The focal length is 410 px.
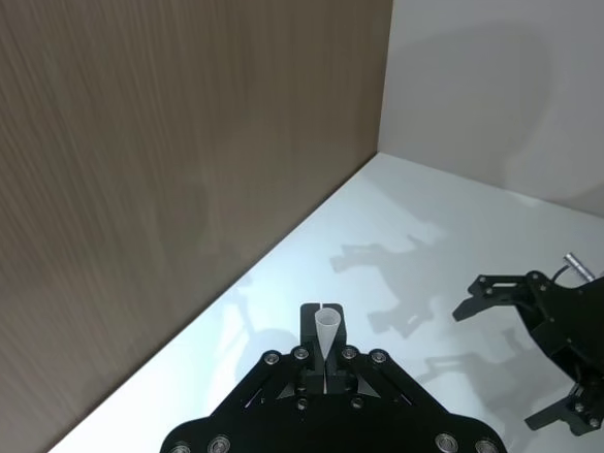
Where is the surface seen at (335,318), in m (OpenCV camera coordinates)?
(0.014, 0.039, 0.171)

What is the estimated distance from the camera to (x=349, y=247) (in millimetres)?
622

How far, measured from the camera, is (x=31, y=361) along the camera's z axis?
1.127 feet

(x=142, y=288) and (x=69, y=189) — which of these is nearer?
(x=69, y=189)

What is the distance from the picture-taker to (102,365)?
41.4 centimetres

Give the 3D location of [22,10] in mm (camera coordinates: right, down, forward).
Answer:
(-172, -133, 250)

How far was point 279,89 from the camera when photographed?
0.499 m

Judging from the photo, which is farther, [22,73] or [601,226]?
[601,226]

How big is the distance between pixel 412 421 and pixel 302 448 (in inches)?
1.44

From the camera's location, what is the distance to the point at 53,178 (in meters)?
0.304

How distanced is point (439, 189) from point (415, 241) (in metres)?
0.170

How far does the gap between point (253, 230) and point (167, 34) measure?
0.284 meters

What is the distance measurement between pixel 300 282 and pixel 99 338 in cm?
26.1

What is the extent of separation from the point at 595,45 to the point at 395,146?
35.8cm

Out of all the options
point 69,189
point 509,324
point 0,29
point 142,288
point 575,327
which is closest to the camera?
point 0,29

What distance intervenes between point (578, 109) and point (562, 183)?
0.129 meters

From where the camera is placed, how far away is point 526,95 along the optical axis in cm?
62.7

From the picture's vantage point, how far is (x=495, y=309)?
519 millimetres

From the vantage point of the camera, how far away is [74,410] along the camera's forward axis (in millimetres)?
403

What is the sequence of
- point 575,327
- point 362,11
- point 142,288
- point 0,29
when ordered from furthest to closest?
point 362,11, point 142,288, point 575,327, point 0,29

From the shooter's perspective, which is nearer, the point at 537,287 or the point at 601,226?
the point at 537,287

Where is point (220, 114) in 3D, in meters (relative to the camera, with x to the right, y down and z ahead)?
(-0.086, -0.119, 0.429)

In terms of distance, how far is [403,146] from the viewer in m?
0.813
